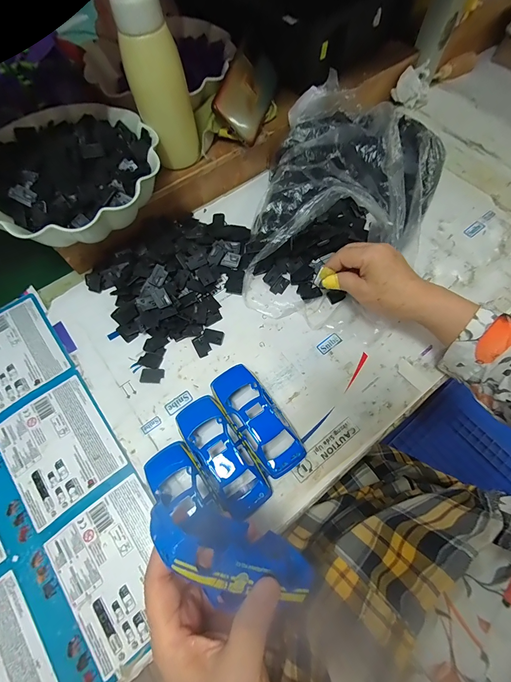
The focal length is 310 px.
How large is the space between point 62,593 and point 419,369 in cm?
45.3

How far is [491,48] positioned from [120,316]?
944 mm

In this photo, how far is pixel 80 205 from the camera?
1.189 feet

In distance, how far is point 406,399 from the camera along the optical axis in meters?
0.364

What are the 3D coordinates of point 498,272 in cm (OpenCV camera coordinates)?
(33.9, -9.5, 42.4)

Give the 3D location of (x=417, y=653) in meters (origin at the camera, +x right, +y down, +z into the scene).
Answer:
(0.088, 0.169, 0.164)

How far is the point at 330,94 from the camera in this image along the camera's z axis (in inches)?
17.76

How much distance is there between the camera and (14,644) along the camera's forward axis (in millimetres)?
286

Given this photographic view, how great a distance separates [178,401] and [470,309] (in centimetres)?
32.9

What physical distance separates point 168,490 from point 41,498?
0.452 feet

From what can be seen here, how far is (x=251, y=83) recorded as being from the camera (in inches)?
17.83

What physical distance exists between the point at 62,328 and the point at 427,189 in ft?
1.825

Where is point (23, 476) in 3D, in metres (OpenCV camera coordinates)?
(-0.258, 0.150, 0.340)

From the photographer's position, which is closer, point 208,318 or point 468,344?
point 468,344

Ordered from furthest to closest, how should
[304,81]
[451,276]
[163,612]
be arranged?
[304,81] → [451,276] → [163,612]

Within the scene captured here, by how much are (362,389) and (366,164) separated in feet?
0.987

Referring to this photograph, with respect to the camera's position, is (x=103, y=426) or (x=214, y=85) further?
(x=214, y=85)

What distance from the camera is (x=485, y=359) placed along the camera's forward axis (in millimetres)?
295

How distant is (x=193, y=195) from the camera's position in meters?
0.469

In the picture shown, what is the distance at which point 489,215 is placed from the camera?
1.519 ft

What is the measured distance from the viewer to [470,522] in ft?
0.633

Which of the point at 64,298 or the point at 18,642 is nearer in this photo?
the point at 18,642

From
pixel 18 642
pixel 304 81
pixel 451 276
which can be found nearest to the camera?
pixel 18 642
